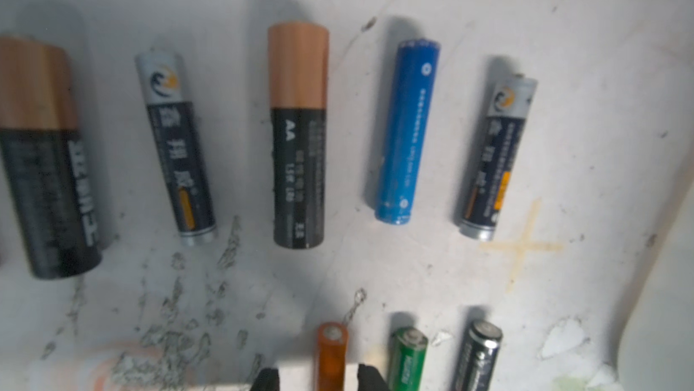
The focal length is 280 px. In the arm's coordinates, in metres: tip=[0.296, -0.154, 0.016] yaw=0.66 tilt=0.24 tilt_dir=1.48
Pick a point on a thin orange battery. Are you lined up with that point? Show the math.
Thin orange battery: at (331, 386)
Spot straight below the gripper: (320, 364)
Error right in the picture ≈ 0.003 m
Error up in the picture ≈ -0.003 m
Picture right, in the arm's axes = (cos(yaw), sin(yaw)) = (cos(0.66), sin(0.66)) = (0.790, 0.613)
Picture up, in the arm's axes = (-sin(yaw), cos(yaw)) = (-0.613, 0.790)
Move = error right × picture right + error up × picture up = 0.003 × (0.790, 0.613) + (-0.003) × (-0.613, 0.790) = (0.004, -0.001) m
New position = tip + move = (0.296, -0.154) + (0.004, -0.001) = (0.300, -0.155) m
Distance to move = √(0.004² + (-0.001)²) = 0.004 m
Lined up (within 0.02 m)? 0.004 < 0.02, so yes
